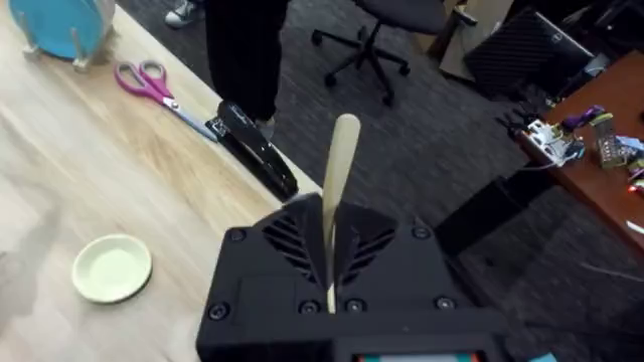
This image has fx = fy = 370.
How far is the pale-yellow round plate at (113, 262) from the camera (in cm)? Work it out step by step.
True span ≈ 8.0 cm
Edge pixels: (111, 234), (111, 302)
Apparent span = 302 − 234 = 68 px
Distance from the camera = focal length × true span / apparent span = 370 × 8.0 / 68 = 43.5 cm
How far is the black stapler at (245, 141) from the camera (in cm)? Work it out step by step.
True span ≈ 17.2 cm
Edge pixels: (217, 111), (294, 194)
Apparent span = √((294 − 217)² + (194 − 111)²) = 113 px
Distance from the camera = focal length × true span / apparent span = 370 × 17.2 / 113 = 56.3 cm
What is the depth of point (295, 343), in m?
0.096
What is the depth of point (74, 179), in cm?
47.6
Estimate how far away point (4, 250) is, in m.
0.405
